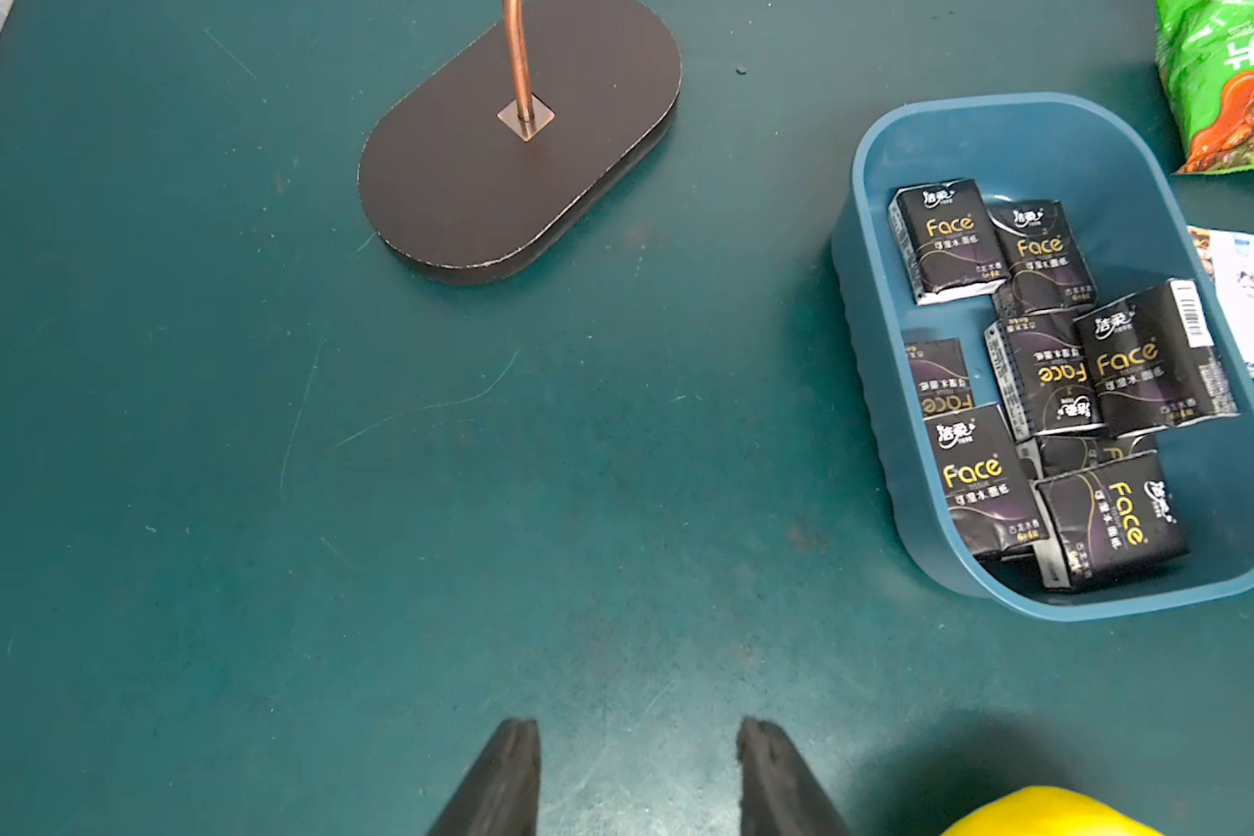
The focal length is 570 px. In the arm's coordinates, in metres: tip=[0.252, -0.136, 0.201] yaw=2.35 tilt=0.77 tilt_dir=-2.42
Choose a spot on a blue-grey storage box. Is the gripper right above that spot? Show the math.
Blue-grey storage box: pixel (1043, 143)
Going straight down, the gripper lands at: (623, 670)
Gap right in the picture ~ 0.218 m
Gap up in the picture ~ 0.244 m
Picture right, in the arm's axes = (cos(yaw), sin(yaw)) = (cos(2.35), sin(2.35)) = (-0.703, 0.711)
Picture up, in the arm's axes = (-sin(yaw), cos(yaw)) = (-0.711, -0.703)
Move = gap right * picture right + gap up * picture up = 0.218 * (-0.703, 0.711) + 0.244 * (-0.711, -0.703) = (-0.327, -0.017) m
Goal = tip + move = (0.252, -0.136) + (-0.327, -0.017) = (-0.075, -0.153) m
Length of the move = sqrt((-0.327)**2 + (-0.017)**2) = 0.327 m
Lined up (within 0.02 m)? 0.327 >= 0.02, so no
